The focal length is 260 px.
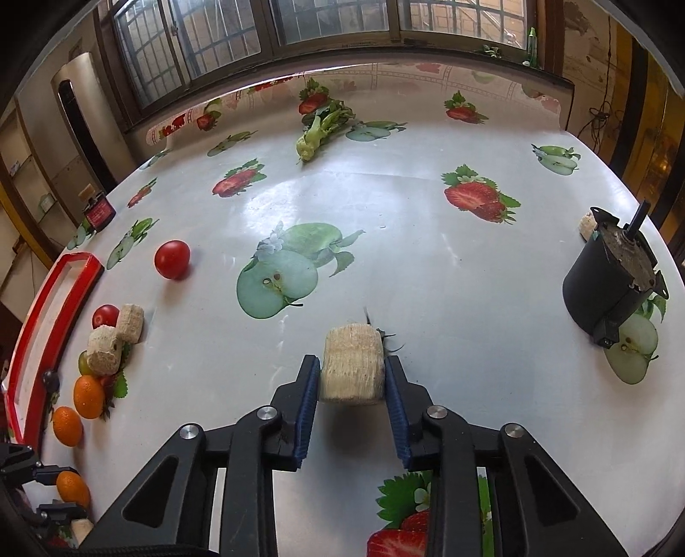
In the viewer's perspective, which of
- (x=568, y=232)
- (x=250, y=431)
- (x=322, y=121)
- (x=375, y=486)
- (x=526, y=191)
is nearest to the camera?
(x=250, y=431)

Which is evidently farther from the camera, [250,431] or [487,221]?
[487,221]

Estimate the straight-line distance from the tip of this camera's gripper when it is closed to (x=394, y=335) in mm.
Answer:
31

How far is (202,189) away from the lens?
0.286m

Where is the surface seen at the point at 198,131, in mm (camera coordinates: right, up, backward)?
(-347, 377, -450)

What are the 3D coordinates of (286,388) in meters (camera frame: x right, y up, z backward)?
(-0.024, -0.036, -0.095)

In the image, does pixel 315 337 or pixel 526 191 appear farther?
pixel 526 191

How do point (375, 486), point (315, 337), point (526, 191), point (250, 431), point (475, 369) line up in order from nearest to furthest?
1. point (250, 431)
2. point (375, 486)
3. point (475, 369)
4. point (315, 337)
5. point (526, 191)

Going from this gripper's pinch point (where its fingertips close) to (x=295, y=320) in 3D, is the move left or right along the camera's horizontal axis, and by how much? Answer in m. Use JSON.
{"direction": "left", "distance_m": 0.033}

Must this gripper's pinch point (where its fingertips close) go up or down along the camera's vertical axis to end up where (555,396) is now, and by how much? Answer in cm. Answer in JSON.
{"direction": "down", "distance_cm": 2.0}

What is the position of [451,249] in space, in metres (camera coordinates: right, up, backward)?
(0.072, 0.032, -0.174)

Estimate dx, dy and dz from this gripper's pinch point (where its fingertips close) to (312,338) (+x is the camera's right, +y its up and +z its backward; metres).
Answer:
(-0.022, 0.012, -0.019)

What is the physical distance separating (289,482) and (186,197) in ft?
1.113

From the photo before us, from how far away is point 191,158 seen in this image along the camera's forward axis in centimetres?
38.6

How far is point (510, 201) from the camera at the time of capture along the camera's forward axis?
200 millimetres

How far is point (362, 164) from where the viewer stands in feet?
0.836

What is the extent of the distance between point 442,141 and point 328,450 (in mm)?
340

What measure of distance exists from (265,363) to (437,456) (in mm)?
107

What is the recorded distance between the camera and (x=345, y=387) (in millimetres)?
104

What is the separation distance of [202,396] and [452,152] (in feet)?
1.091

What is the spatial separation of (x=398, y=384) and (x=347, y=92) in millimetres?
488

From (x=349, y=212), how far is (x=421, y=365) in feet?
0.445

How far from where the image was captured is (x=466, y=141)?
10.89 inches

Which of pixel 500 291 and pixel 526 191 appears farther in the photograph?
pixel 526 191

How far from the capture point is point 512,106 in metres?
0.313

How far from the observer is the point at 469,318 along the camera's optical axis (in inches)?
5.61

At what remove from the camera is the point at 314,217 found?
211 mm
